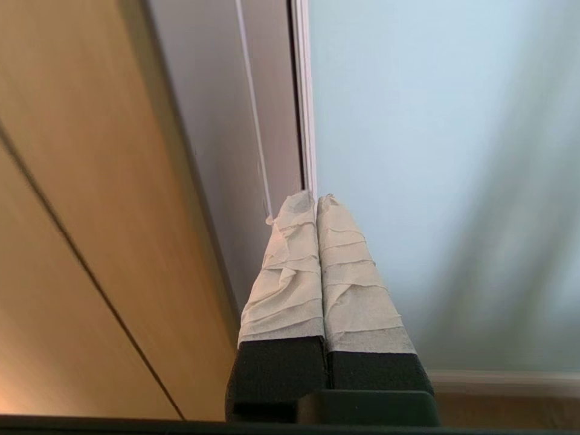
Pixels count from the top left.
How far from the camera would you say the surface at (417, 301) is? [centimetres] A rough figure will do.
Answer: 75 cm
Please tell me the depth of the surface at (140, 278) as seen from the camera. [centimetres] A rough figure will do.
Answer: 53 cm
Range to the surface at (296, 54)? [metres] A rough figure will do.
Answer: 0.47 m
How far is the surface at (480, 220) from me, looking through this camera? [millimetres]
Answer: 621 mm
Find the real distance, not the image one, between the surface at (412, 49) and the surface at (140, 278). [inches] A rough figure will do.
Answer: 18 in
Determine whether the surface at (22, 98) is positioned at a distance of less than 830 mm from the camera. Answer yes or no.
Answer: Yes
